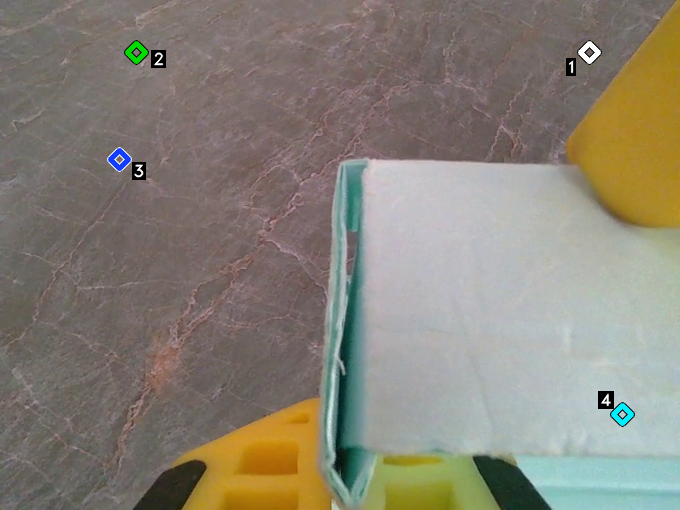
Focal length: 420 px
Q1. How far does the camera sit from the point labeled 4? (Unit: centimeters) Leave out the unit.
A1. 7

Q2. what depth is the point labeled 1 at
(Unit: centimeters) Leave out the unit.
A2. 27

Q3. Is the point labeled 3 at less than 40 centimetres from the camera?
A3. Yes

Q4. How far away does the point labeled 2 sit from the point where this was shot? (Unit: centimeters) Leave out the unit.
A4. 23

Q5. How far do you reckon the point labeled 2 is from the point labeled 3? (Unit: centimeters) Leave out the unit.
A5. 8

